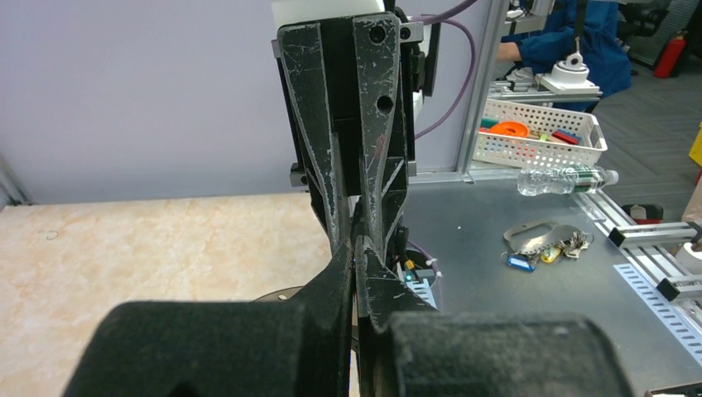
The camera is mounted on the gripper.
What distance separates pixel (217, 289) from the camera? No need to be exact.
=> Pixel (217, 289) lies at roughly 0.59 m from the camera.
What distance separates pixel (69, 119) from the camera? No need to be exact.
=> Pixel (69, 119) lies at roughly 0.71 m from the camera.
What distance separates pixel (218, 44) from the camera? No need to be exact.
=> Pixel (218, 44) lies at roughly 0.66 m from the camera.
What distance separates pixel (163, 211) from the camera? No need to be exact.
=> Pixel (163, 211) lies at roughly 0.74 m from the camera.
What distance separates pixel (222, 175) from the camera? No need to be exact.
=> Pixel (222, 175) lies at roughly 0.82 m from the camera.
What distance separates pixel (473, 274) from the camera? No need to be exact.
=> Pixel (473, 274) lies at roughly 0.62 m from the camera.
